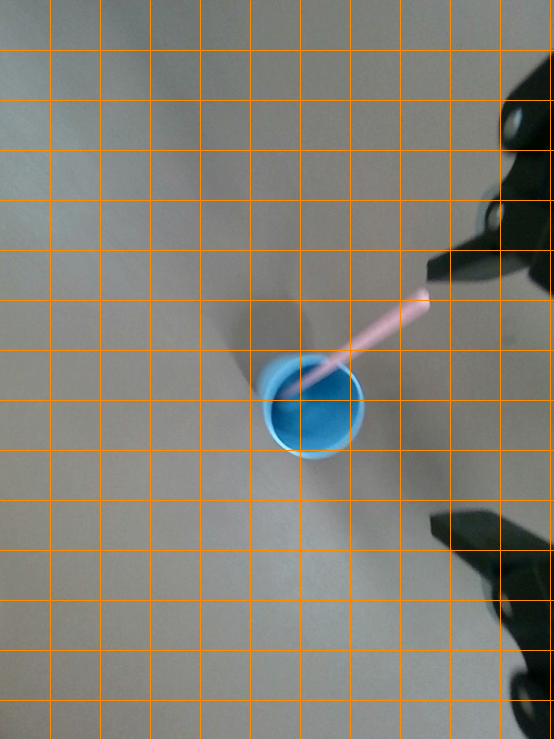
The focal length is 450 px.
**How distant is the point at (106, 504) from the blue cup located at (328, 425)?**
Best guess: 218 mm.

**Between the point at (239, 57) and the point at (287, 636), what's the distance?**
565 mm or so.

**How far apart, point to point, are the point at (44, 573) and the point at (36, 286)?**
It's about 260 mm.

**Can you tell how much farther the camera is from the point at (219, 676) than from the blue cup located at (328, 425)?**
Just about 69 mm.

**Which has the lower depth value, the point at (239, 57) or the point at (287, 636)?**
The closer one is the point at (239, 57).

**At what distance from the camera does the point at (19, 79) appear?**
About 359 mm from the camera.

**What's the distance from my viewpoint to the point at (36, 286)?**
382 mm.

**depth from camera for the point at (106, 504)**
Maybe 413 mm.

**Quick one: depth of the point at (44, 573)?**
About 407 mm from the camera.

